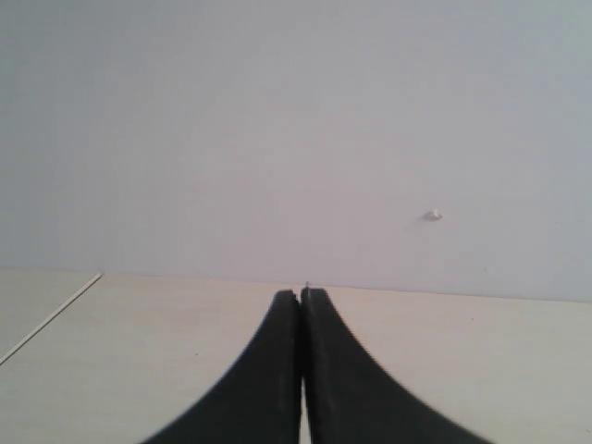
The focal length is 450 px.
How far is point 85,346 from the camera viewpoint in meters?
0.560

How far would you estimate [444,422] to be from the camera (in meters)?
0.062

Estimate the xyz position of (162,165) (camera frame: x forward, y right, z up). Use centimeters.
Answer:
(68.0, -19.7, 5.4)

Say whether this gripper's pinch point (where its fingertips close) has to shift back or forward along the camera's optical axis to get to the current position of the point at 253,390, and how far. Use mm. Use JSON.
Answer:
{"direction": "back", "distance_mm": 47}

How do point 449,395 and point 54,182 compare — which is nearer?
point 449,395

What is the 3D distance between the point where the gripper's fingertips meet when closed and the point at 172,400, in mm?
406

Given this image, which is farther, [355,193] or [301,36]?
[355,193]

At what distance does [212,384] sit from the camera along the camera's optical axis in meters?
0.491

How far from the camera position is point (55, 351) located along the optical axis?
548mm

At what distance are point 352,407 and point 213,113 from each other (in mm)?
611

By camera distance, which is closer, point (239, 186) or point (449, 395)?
point (449, 395)

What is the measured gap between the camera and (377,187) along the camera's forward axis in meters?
0.659

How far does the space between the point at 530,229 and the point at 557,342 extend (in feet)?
0.519

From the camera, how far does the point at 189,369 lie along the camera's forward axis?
1.692 feet

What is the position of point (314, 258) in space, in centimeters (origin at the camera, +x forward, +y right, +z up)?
(71.0, 3.2, -8.9)

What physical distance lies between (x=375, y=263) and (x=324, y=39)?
0.336m

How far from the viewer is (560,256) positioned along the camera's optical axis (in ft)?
2.190

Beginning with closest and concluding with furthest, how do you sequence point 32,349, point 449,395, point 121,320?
point 449,395 → point 32,349 → point 121,320

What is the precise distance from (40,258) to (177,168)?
296 millimetres

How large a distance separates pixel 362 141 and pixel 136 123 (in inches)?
12.82

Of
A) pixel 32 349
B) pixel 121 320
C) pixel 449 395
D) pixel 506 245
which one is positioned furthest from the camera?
pixel 506 245

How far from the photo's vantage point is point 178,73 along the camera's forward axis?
62.9 centimetres

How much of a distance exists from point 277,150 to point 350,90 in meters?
0.131

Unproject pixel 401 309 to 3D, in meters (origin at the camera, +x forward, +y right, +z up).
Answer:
(0.659, 0.155, -0.156)

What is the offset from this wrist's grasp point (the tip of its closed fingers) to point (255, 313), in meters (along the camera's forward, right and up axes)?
(0.522, -0.056, -0.125)

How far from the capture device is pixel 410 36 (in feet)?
1.910

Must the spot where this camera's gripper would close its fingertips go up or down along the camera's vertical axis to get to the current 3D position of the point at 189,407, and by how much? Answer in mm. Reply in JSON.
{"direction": "down", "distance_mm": 172}
